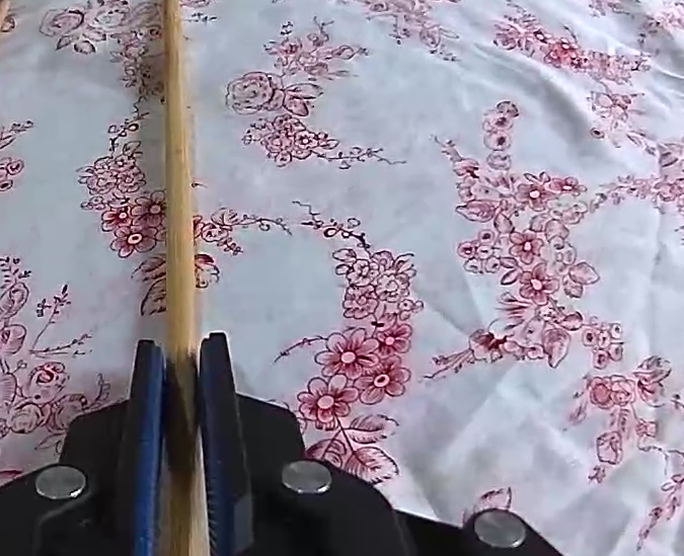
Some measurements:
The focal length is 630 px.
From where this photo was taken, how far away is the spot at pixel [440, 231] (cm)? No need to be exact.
Approximately 16 cm.
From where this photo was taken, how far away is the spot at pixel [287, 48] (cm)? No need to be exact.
Approximately 20 cm.
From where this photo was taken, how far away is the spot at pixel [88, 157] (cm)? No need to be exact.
Approximately 16 cm.
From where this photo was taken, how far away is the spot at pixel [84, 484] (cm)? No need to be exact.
Approximately 7 cm.
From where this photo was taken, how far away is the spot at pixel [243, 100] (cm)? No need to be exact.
Approximately 18 cm.
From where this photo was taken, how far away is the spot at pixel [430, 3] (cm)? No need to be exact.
Approximately 23 cm.
